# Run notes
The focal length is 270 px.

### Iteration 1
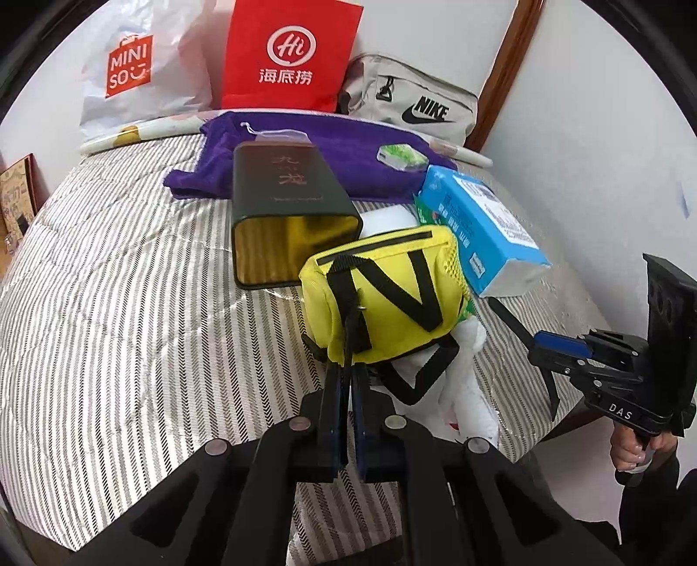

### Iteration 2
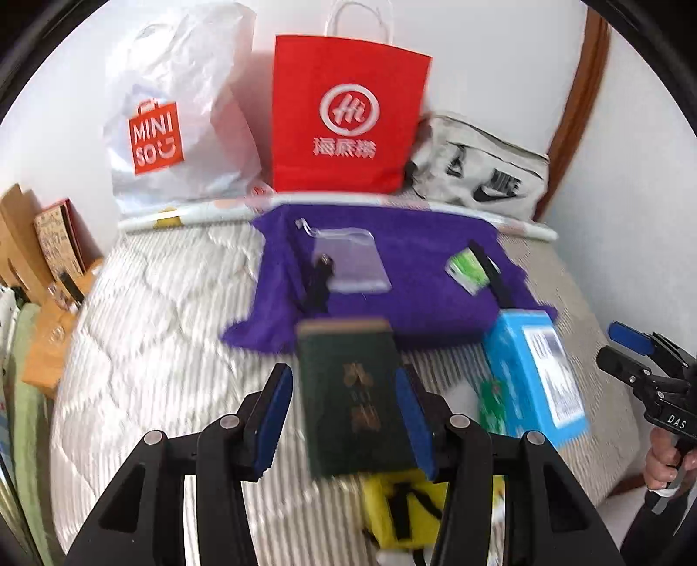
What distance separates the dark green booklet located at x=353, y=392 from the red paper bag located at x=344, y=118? About 36.6 cm.
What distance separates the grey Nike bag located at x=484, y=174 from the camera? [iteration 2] About 40.3 cm.
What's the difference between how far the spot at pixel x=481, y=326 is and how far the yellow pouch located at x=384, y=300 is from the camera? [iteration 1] About 3.5 cm.
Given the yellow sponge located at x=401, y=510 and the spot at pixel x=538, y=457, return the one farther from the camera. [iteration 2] The yellow sponge located at x=401, y=510.
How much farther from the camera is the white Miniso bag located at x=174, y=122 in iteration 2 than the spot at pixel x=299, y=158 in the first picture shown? 4.1 cm.
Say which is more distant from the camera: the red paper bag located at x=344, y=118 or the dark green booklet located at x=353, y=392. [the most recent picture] The red paper bag.
